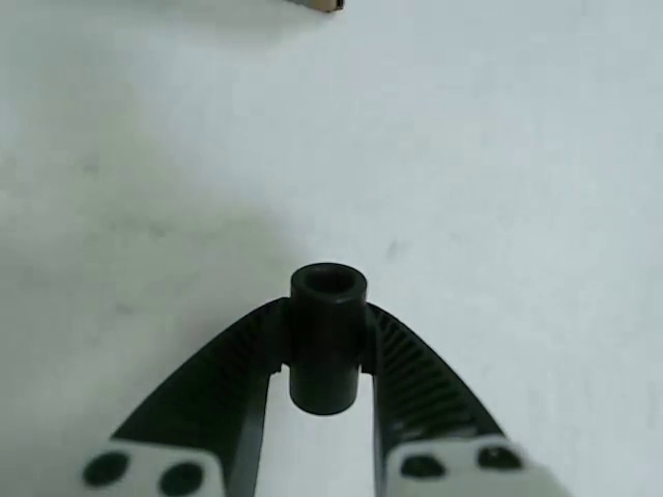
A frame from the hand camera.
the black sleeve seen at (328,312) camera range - 11.5 cm
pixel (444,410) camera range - 9.0 cm
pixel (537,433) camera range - 16.1 cm
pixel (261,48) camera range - 17.1 cm
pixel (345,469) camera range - 15.6 cm
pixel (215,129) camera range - 16.7 cm
